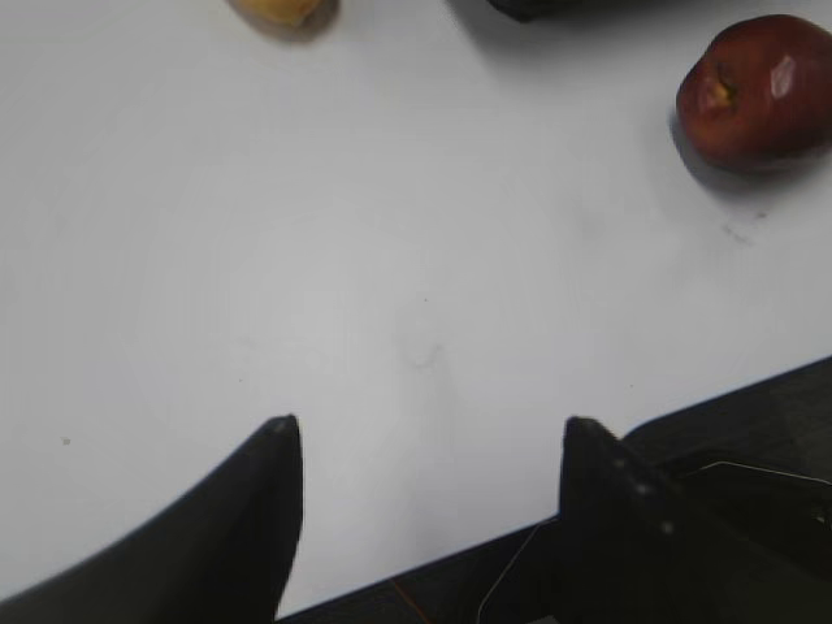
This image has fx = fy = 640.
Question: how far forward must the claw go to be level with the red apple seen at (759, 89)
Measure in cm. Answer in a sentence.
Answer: The red apple seen at (759, 89) lies ahead of the gripper tips, along the gripper axis, by 19.2 cm.

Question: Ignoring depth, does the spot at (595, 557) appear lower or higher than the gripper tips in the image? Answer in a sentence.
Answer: In the image, the spot at (595, 557) appears lower than the gripper tips.

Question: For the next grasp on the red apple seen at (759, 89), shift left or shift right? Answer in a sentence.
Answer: To center on the red apple seen at (759, 89), the arm must translate right.

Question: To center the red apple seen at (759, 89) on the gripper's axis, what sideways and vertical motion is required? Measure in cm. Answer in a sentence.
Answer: The alignment correction needed for the red apple seen at (759, 89) in the gripper frame is 14.5 cm to the right and 5.4 cm up.

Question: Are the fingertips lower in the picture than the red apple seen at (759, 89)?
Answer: Yes.

